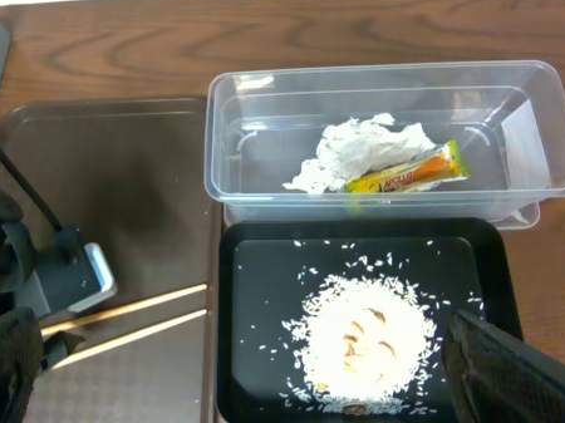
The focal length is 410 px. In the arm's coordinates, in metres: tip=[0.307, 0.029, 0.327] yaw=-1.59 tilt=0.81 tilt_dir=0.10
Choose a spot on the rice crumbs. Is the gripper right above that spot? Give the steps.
Rice crumbs: pixel (365, 329)
Where the gripper would land: (278, 352)
Error right in the picture ~ 0.086 m
Error up in the picture ~ 0.022 m
Picture right, in the arm's axes = (cos(yaw), sin(yaw)) = (cos(-1.59), sin(-1.59)) = (-0.019, -1.000)
Picture up, in the arm's axes = (-sin(yaw), cos(yaw)) = (1.000, -0.019)
Move = error right * picture right + error up * picture up = 0.086 * (-0.019, -1.000) + 0.022 * (1.000, -0.019) = (0.020, -0.086) m
Target = tip + move = (0.307, 0.029) + (0.020, -0.086) = (0.327, -0.057) m
Length of the move = sqrt(0.020**2 + (-0.086)**2) = 0.088 m
Lined up (within 0.02 m)? 0.088 >= 0.02, so no
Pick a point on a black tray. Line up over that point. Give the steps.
Black tray: pixel (252, 260)
Where the gripper would land: (278, 352)
Error right in the picture ~ -0.025 m
Error up in the picture ~ 0.092 m
Picture right, in the arm's axes = (cos(yaw), sin(yaw)) = (cos(-1.59), sin(-1.59)) = (-0.019, -1.000)
Picture up, in the arm's axes = (-sin(yaw), cos(yaw)) = (1.000, -0.019)
Move = error right * picture right + error up * picture up = -0.025 * (-0.019, -1.000) + 0.092 * (1.000, -0.019) = (0.092, 0.023) m
Target = tip + move = (0.307, 0.029) + (0.092, 0.023) = (0.399, 0.052) m
Length of the move = sqrt(0.092**2 + 0.023**2) = 0.095 m
Already lined up (within 0.02 m)? 0.095 >= 0.02, so no
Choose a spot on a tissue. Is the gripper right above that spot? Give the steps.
Tissue: pixel (359, 153)
Where the gripper would land: (278, 352)
Error right in the picture ~ 0.093 m
Error up in the picture ~ 0.200 m
Picture right, in the arm's axes = (cos(yaw), sin(yaw)) = (cos(-1.59), sin(-1.59)) = (-0.019, -1.000)
Picture up, in the arm's axes = (-sin(yaw), cos(yaw)) = (1.000, -0.019)
Move = error right * picture right + error up * picture up = 0.093 * (-0.019, -1.000) + 0.200 * (1.000, -0.019) = (0.198, -0.097) m
Target = tip + move = (0.307, 0.029) + (0.198, -0.097) = (0.505, -0.068) m
Length of the move = sqrt(0.198**2 + (-0.097)**2) = 0.220 m
Lined up (within 0.02 m)? 0.220 >= 0.02, so no
